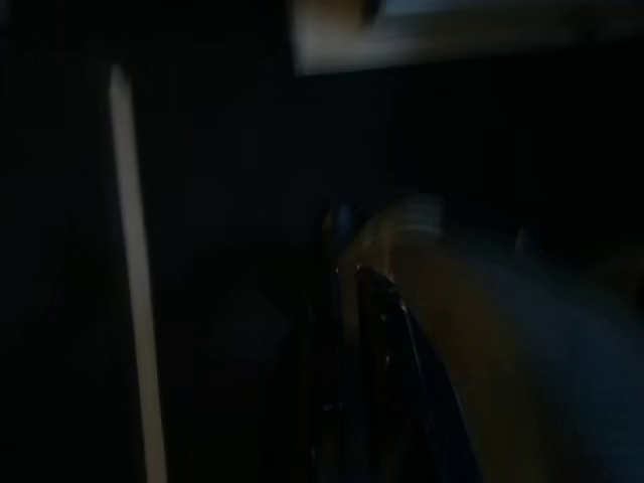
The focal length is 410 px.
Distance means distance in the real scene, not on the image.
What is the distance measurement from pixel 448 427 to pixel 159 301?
604mm

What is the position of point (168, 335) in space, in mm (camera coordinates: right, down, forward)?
(-235, 142, 603)

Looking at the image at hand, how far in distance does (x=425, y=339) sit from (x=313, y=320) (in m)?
0.023

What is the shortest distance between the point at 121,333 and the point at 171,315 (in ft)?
0.252

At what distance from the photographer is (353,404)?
0.242 feet

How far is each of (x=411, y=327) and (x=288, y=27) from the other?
2.166 ft

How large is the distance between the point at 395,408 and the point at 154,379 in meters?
0.621

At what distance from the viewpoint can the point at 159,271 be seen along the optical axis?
1.988 ft

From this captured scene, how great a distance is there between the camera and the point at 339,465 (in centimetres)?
7.0

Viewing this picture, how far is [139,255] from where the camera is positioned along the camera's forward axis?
602mm

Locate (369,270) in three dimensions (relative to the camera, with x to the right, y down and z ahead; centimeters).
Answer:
(1.0, 0.7, 9.8)

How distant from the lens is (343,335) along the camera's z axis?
0.277ft

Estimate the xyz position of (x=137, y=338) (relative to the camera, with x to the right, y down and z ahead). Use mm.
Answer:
(-280, 146, 600)

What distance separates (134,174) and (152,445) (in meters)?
0.399

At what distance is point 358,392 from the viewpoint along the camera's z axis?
75mm

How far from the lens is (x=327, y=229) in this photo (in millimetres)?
628

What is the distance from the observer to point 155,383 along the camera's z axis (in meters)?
0.601

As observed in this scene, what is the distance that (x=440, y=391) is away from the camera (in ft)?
0.234
